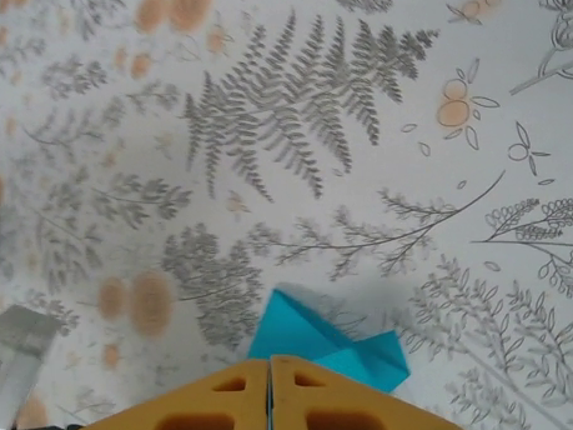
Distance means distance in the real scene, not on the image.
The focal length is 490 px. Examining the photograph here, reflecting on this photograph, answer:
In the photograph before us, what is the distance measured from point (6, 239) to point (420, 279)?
387 millimetres

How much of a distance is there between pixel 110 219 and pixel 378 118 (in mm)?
209

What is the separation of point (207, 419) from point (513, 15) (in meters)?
0.189

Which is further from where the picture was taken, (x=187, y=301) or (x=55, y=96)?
(x=55, y=96)

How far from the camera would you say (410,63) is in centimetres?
21.6

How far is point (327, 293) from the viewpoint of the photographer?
232 mm

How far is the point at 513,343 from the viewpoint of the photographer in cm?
18.4

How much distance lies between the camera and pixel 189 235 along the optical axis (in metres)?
0.292

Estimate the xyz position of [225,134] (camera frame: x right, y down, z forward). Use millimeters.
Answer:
(-35, -46, 281)

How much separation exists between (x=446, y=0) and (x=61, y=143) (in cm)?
31.3

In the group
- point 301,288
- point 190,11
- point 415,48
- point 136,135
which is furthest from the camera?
point 136,135

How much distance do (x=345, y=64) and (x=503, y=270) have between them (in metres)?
0.118

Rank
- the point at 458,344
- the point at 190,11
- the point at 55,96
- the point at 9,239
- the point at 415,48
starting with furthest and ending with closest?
the point at 9,239, the point at 55,96, the point at 190,11, the point at 415,48, the point at 458,344

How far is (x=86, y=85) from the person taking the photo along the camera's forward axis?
0.377 metres

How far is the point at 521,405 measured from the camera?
7.11 inches

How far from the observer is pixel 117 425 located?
6.7cm

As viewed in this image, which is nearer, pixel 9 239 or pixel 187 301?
pixel 187 301

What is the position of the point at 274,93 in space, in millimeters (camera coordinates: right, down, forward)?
(-7, -65, 262)

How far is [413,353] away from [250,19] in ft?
0.644

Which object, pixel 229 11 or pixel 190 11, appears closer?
pixel 229 11

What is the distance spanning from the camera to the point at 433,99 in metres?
0.209

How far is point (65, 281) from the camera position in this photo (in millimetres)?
372

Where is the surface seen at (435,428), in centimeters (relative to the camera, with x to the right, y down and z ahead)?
(2.0, 2.9, 6.8)
